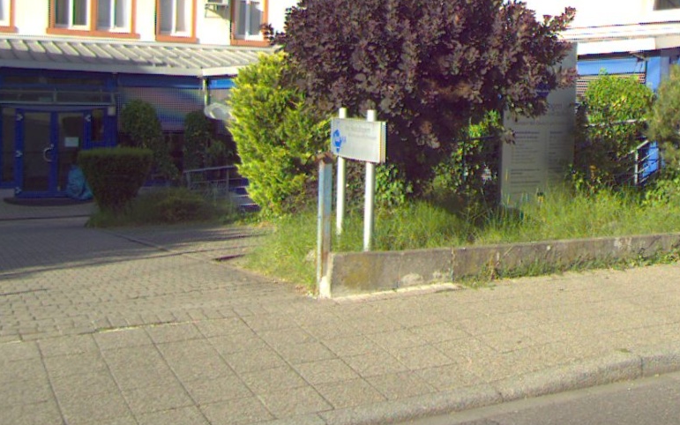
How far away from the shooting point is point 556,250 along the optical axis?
7168 millimetres

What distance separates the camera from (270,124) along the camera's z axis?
1425 centimetres

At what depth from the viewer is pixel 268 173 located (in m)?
14.2

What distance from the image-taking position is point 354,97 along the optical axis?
24.7 ft

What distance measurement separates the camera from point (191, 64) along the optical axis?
23.0 meters

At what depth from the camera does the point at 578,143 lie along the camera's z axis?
922 centimetres

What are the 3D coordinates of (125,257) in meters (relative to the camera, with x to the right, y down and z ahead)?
(-2.16, 0.42, 9.19)

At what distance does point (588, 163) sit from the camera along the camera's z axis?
30.5ft

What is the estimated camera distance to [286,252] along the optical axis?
7.61 meters

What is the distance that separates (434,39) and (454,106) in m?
0.74

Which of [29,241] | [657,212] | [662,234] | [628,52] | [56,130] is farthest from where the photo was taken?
[56,130]

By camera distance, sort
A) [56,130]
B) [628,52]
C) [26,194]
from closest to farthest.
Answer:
[628,52] → [26,194] → [56,130]

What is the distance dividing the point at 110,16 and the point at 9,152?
6.52 m

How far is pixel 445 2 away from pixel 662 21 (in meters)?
7.99

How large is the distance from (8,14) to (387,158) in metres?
20.2

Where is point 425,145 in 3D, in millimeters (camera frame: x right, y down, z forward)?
(772, -570, 7713)

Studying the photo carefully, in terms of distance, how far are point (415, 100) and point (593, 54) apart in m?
7.74

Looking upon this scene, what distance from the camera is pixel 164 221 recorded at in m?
15.1

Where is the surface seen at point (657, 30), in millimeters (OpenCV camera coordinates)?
(5346, -2926, 13968)

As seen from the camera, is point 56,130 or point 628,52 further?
point 56,130

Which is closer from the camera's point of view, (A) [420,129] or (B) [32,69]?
(A) [420,129]

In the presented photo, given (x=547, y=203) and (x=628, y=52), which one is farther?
(x=628, y=52)

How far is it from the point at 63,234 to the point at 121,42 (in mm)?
14787
